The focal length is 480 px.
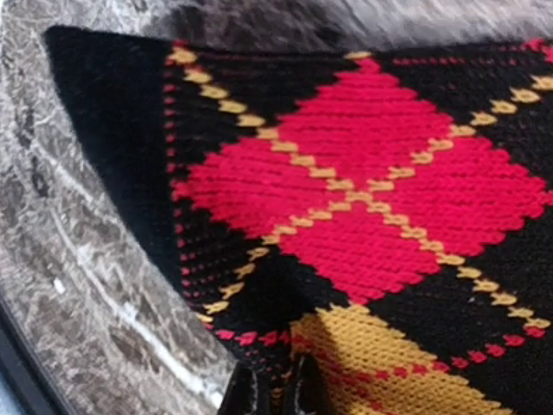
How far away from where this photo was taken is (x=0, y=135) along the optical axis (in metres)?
0.140

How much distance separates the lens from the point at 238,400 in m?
0.087

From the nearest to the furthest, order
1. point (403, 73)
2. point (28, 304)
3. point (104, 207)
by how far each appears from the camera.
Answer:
point (403, 73)
point (104, 207)
point (28, 304)

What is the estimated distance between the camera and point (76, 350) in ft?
0.480

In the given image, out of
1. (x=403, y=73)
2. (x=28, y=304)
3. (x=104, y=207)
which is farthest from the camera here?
(x=28, y=304)

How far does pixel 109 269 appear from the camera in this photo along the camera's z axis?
0.411 feet

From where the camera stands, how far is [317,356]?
0.088 metres

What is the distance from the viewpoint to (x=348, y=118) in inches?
2.77

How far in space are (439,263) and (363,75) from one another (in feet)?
0.101

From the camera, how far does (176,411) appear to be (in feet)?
0.419

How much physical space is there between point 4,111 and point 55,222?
41 mm

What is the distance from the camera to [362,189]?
0.237 feet

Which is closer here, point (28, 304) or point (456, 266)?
point (456, 266)

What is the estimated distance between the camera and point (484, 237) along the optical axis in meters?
0.067

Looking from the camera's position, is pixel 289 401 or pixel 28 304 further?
pixel 28 304

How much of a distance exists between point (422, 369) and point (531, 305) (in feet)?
0.073

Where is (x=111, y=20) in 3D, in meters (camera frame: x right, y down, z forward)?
(-0.039, -0.044, 0.104)

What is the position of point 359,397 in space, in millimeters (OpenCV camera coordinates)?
(16, 36, 86)

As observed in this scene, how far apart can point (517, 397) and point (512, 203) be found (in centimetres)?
3.5

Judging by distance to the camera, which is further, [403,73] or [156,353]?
[156,353]

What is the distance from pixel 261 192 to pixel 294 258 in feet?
0.043

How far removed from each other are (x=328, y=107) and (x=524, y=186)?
0.103ft

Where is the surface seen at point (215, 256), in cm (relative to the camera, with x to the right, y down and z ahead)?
(-1.0, 0.8, 8.2)
